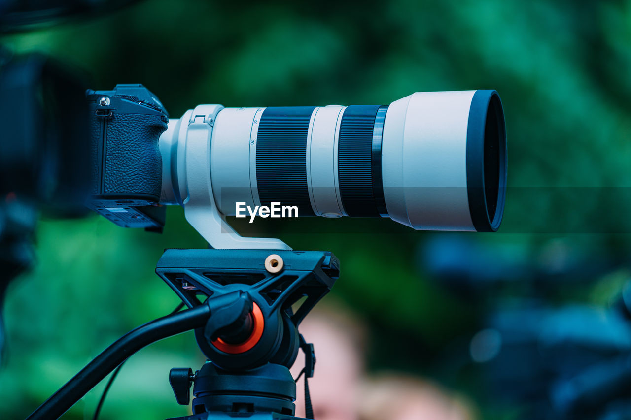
Input: Give me the width of the tripod head at pixel (227,332), please. (Unit: cm)
Output: Somewhere near 13.7 cm.
Input: Estimate the actual length of the white lens barrel at pixel (362,161). (Unit: cm)
Output: My estimate is 26.8 cm.
Input: Give the depth of the lens zoom ring at pixel (356,161) relative to the camera. (Unit: cm)
Output: That's 75.5 cm.
